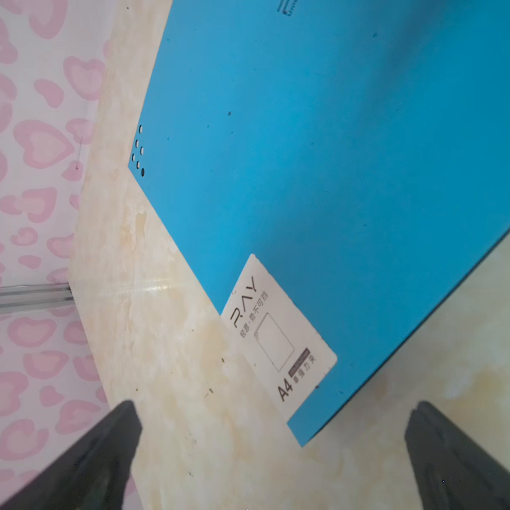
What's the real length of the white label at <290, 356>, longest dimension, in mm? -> 79 mm
